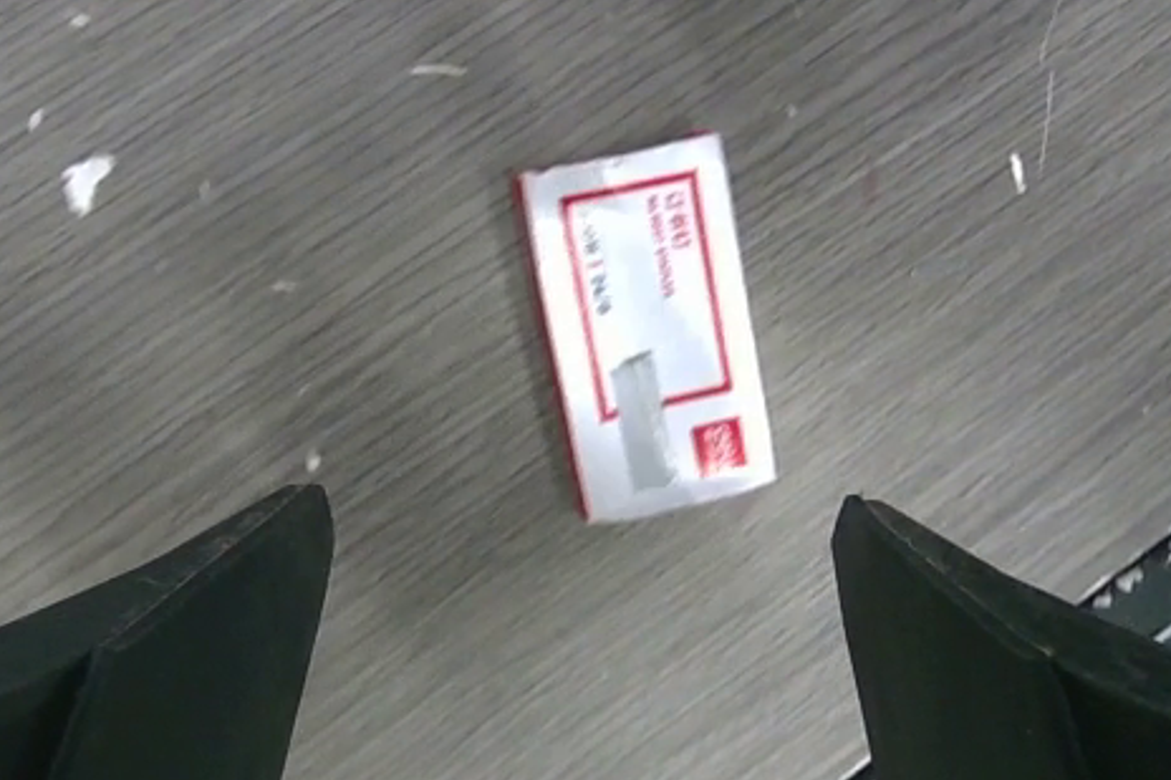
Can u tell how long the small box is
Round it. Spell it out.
seven centimetres
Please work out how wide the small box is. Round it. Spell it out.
four centimetres
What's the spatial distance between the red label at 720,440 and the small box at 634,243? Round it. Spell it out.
four centimetres
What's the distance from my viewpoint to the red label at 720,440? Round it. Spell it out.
nineteen centimetres
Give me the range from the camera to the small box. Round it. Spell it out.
eighteen centimetres
